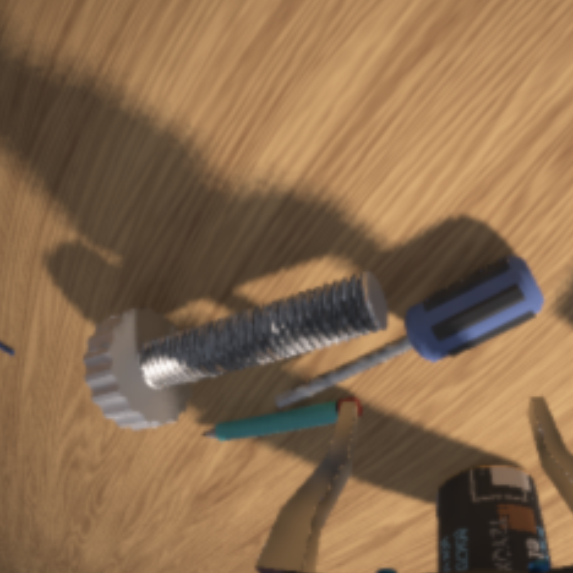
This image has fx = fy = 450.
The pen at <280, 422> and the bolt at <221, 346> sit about 0.063 meters from each other.
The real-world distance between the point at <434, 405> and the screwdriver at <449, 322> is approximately 0.063 meters.
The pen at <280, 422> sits 0.200 meters from the camera.
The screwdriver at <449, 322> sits 0.138 meters from the camera.
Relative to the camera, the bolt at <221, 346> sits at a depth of 0.156 meters.
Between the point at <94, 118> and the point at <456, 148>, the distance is 0.136 meters.
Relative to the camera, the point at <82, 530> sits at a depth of 0.376 meters.
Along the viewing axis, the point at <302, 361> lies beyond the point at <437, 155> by 0.056 meters.
